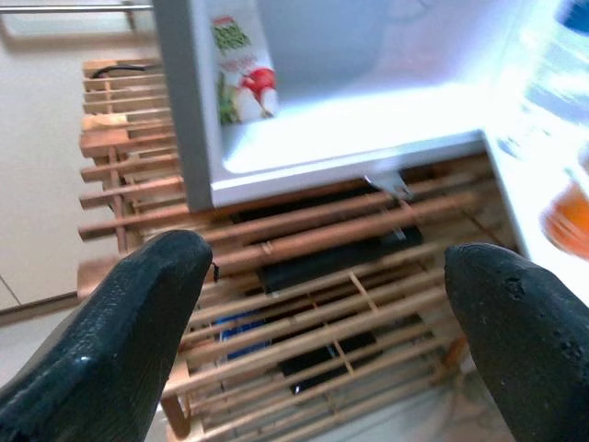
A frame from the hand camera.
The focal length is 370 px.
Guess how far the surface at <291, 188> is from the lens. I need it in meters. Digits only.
0.333

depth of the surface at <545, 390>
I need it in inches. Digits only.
2.6

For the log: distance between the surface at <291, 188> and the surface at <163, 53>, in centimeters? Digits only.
15.1

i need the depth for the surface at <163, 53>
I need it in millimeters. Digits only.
225

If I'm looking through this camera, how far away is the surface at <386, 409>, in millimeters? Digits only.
837

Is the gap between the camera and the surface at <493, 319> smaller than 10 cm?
Yes.

